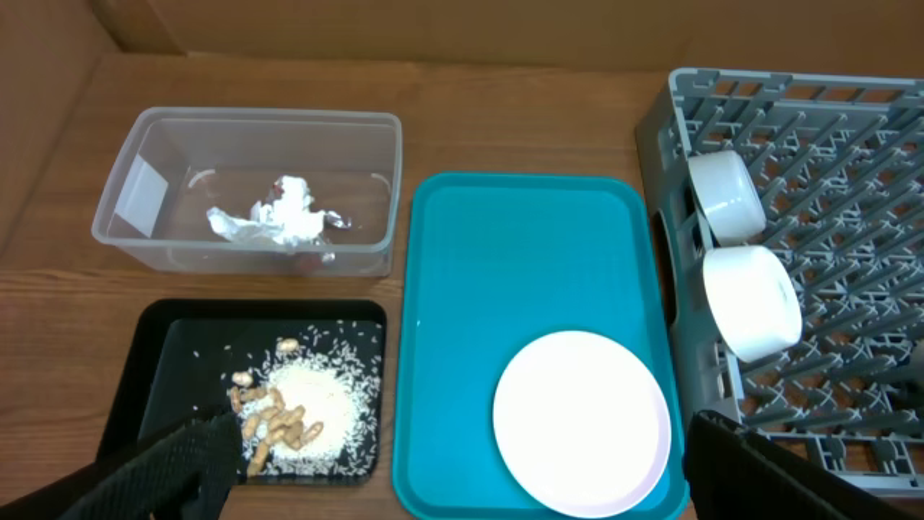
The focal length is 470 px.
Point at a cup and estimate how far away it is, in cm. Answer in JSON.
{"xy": [752, 298], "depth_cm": 42.1}
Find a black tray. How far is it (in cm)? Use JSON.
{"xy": [171, 384], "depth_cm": 51.0}
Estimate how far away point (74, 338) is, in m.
0.528
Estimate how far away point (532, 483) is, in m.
0.470
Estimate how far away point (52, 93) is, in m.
0.645
